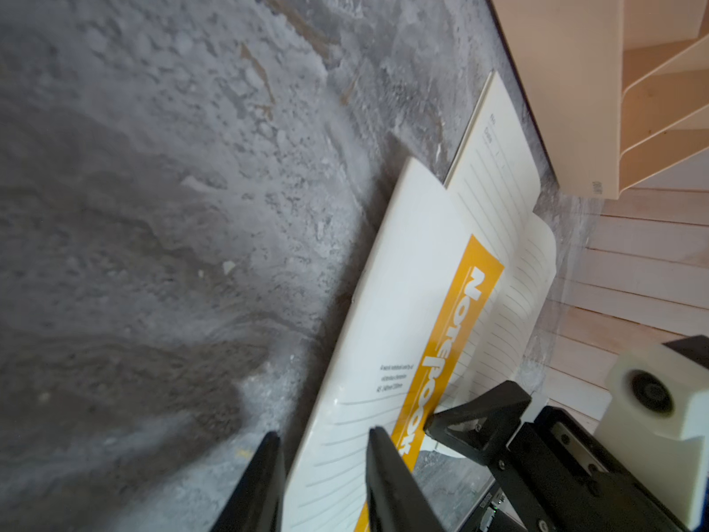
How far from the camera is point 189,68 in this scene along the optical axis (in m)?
0.062

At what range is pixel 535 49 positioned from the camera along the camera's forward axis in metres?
0.159

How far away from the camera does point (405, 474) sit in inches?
2.89

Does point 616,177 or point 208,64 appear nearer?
point 208,64

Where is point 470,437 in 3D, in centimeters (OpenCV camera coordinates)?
(8.4, 11.8, 22.6)

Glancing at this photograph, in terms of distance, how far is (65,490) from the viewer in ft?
0.198

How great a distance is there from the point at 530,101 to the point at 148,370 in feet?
0.778

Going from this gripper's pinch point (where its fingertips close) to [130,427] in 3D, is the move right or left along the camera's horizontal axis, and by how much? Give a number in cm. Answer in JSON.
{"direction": "left", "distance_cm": 4.6}

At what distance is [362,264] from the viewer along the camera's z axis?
121 mm

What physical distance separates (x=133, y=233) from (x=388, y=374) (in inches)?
4.97

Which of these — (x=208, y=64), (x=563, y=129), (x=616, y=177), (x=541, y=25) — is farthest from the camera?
(x=616, y=177)

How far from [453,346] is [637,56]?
0.597 ft

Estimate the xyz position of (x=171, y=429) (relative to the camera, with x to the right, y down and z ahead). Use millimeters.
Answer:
(-50, 42, 76)

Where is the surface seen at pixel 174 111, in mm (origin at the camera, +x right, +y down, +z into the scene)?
(-39, -31, 62)

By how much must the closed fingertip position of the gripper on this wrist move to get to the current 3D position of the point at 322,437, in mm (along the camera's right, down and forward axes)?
(-4, 16, 31)

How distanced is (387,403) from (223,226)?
0.125 m

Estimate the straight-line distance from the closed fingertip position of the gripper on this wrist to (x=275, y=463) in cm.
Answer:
2.0

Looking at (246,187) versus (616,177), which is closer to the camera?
(246,187)

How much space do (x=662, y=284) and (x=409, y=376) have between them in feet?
2.280

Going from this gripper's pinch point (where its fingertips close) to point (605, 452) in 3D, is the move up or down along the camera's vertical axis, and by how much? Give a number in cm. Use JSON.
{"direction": "down", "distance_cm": 5.1}

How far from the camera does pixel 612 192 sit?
0.292 metres

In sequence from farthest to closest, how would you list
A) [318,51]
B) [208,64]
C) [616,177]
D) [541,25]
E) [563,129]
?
1. [616,177]
2. [563,129]
3. [541,25]
4. [318,51]
5. [208,64]

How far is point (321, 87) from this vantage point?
8.8cm

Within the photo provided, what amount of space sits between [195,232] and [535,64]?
0.189 m

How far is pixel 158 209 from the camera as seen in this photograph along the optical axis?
0.207 feet

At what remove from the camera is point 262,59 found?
0.241ft

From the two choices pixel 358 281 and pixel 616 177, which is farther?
pixel 616 177
